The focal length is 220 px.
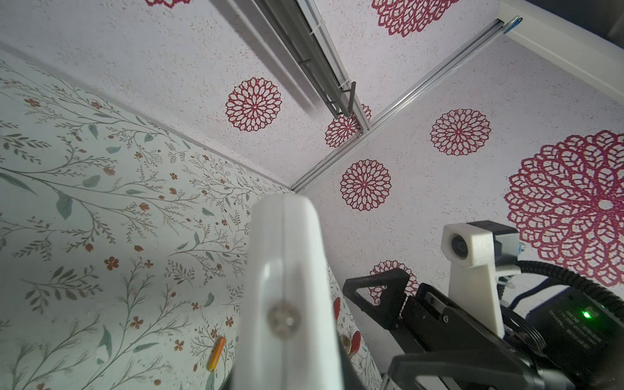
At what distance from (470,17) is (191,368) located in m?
1.112

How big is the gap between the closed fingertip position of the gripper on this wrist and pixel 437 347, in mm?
194

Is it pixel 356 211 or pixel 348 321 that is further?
pixel 356 211

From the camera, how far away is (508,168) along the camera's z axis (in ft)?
2.219

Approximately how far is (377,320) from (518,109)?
0.851 meters

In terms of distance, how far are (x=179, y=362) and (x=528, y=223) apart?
903mm

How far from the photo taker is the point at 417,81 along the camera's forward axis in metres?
0.842

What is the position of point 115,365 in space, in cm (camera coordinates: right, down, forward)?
(-19.4, 17.8, 23.9)

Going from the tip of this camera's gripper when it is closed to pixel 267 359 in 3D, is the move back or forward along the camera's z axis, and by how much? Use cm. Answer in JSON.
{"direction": "back", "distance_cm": 4.5}

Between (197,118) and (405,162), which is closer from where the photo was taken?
(197,118)

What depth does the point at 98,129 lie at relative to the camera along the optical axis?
1.263 ft

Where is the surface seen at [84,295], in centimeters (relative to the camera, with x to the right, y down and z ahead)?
(-23.9, 11.0, 25.0)

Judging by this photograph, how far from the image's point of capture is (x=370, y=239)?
0.858m

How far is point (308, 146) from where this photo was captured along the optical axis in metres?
0.887

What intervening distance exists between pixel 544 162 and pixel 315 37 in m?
0.737

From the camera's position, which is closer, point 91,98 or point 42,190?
point 42,190

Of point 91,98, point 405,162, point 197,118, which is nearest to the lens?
point 91,98

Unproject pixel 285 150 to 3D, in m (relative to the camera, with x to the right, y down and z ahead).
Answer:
(-0.034, -0.155, 0.852)

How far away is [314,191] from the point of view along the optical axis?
1.027 metres

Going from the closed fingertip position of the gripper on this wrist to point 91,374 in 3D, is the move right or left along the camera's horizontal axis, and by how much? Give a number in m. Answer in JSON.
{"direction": "left", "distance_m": 0.203}

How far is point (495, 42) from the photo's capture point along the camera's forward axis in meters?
0.762

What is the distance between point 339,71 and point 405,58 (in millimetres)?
279

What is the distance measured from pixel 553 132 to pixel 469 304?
30.91 inches

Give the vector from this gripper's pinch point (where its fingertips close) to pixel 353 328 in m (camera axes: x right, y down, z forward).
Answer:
(0.198, 0.368, 0.623)

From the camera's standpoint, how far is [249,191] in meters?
0.685

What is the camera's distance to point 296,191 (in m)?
1.060

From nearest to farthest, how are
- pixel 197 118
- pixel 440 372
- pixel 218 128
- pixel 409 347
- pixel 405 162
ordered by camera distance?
pixel 440 372
pixel 409 347
pixel 197 118
pixel 218 128
pixel 405 162
